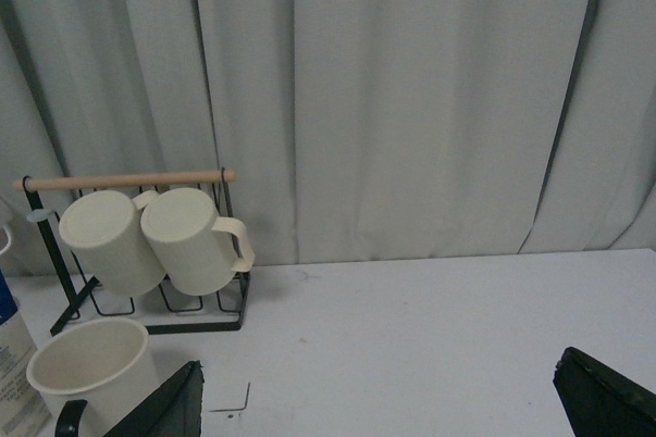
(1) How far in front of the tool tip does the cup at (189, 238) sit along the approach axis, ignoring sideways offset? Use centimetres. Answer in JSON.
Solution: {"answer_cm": 30.0}
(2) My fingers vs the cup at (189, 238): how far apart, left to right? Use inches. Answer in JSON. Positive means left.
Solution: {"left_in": 5.6}
